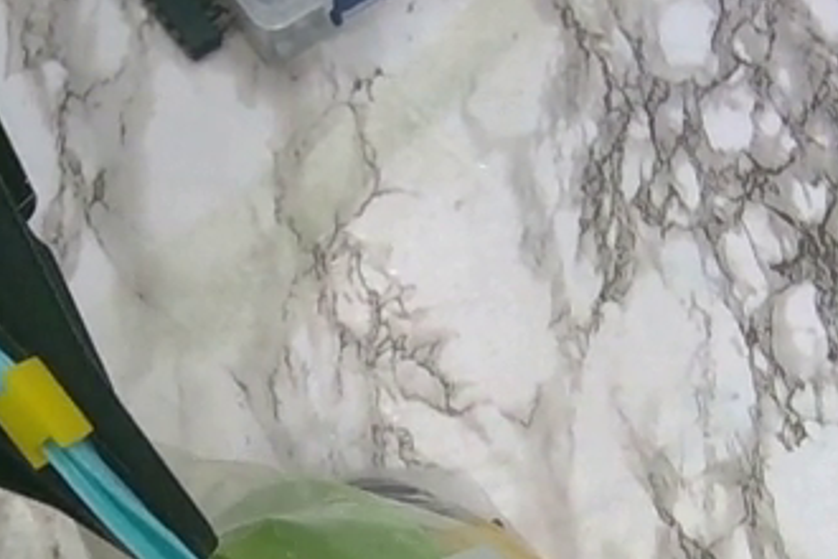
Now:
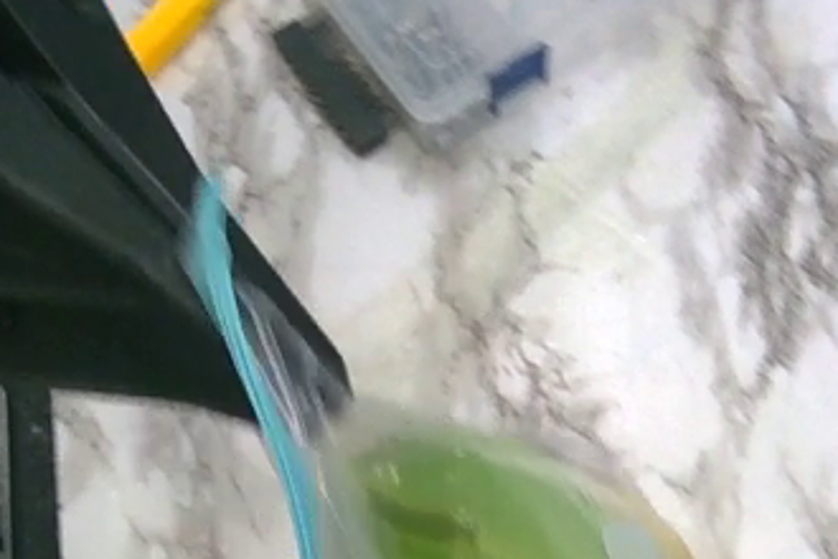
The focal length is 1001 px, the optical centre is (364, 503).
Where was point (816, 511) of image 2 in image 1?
[642, 445]
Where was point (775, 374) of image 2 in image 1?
[608, 310]
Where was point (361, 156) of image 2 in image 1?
[195, 59]
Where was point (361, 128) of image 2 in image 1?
[195, 28]
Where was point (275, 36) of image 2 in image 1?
out of view
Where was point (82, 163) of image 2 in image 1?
moved
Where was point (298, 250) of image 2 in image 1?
[127, 159]
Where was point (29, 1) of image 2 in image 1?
moved
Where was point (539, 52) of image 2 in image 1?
out of view
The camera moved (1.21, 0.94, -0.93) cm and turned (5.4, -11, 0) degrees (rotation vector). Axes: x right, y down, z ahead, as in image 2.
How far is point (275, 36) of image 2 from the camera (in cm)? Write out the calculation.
In image 1: out of view, so can't triangulate
Depth ≈ 45.1 cm
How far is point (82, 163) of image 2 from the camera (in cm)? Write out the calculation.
In image 1: it moved, so can't triangulate
Depth ≈ 16.0 cm
